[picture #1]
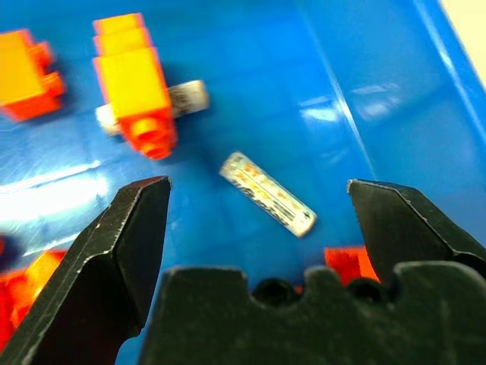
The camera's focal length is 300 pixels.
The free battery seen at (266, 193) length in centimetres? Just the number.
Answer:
5.0
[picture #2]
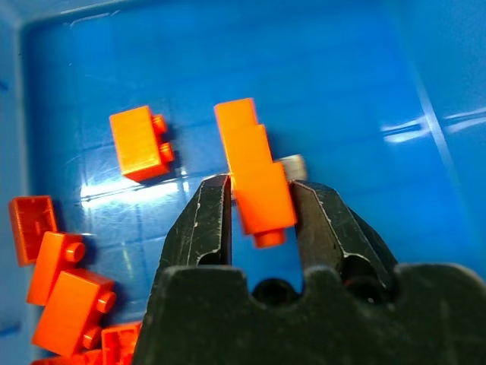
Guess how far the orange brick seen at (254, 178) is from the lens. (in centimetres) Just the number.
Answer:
10.3
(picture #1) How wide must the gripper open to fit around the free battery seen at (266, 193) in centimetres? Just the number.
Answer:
1.4
